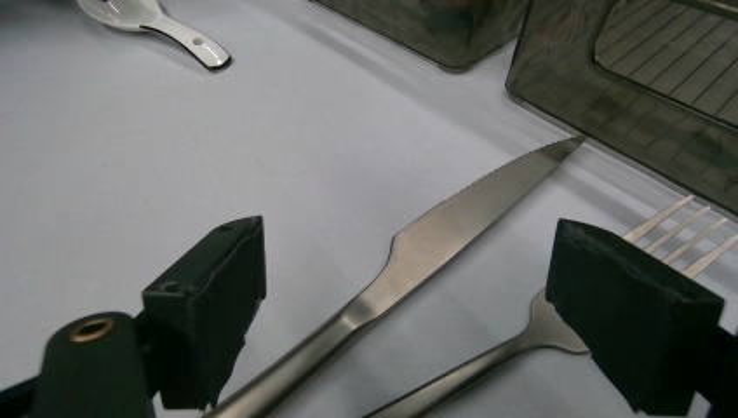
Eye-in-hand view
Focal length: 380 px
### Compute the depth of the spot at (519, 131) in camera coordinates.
175 mm

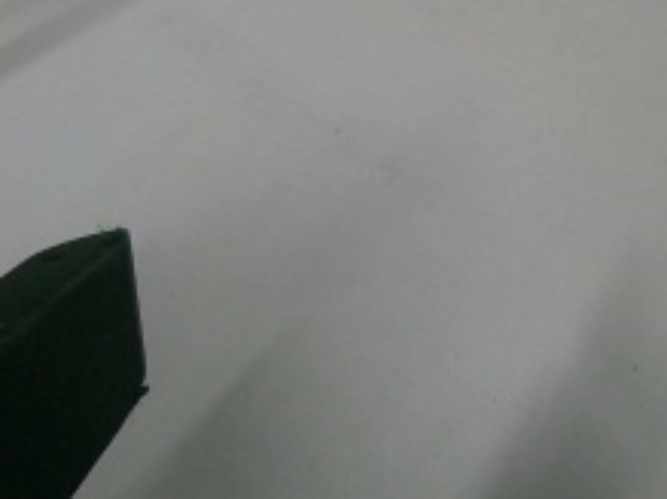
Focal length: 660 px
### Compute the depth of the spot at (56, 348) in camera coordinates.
70 mm

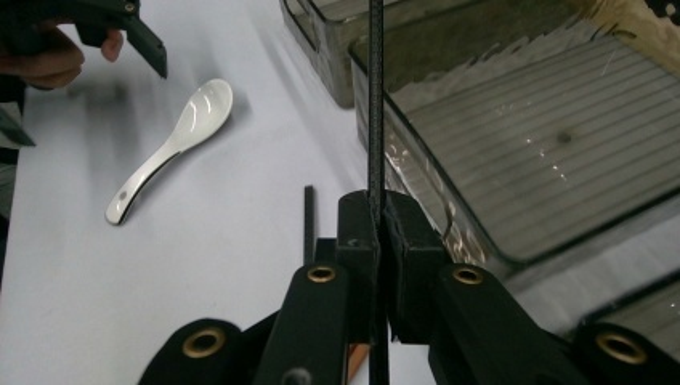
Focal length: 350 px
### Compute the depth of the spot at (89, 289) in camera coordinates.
222 mm

